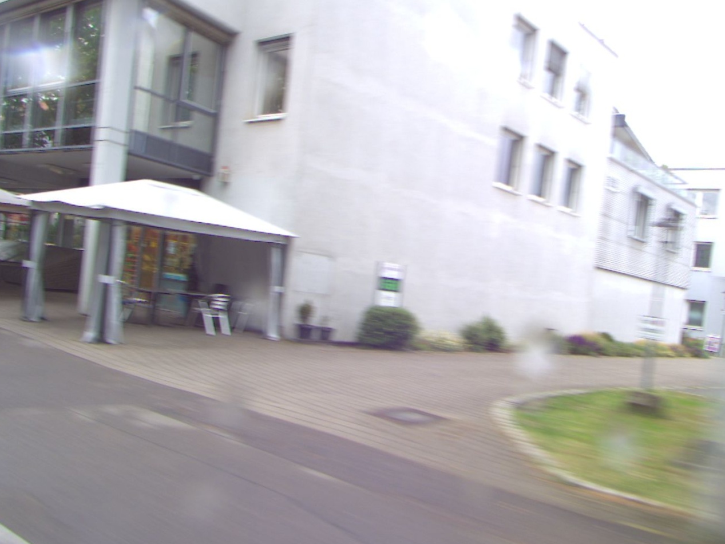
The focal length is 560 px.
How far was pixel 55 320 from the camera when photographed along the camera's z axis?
11403 mm

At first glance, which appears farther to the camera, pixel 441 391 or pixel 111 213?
pixel 111 213

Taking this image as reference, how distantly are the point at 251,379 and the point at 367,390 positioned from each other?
62.7 inches

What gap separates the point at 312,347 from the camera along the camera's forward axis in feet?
38.1

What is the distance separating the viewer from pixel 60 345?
8968 mm

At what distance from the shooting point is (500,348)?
50.8 ft

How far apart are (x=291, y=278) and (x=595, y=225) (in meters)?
13.2

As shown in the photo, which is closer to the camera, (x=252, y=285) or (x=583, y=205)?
(x=252, y=285)

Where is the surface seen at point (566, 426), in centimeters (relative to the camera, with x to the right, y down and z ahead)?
(260, 190, 685)

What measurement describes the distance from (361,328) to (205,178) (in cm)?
526

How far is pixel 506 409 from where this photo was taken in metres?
7.23

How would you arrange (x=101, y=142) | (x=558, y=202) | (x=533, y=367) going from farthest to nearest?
(x=558, y=202)
(x=533, y=367)
(x=101, y=142)

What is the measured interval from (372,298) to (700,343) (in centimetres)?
2397

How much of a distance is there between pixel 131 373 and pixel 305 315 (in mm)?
4788

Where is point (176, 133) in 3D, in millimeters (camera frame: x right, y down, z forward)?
(-4075, -2948, 13464)

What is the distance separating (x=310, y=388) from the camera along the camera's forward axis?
7666 millimetres

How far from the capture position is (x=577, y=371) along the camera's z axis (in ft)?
44.2

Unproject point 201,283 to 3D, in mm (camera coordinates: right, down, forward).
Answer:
(-3688, 275, 13691)

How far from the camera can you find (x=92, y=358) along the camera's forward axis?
329 inches

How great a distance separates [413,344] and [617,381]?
5.03 m

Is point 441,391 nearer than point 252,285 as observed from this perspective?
Yes

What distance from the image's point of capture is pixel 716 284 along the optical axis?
106 ft

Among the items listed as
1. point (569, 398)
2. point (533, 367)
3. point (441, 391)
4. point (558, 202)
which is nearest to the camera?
point (441, 391)
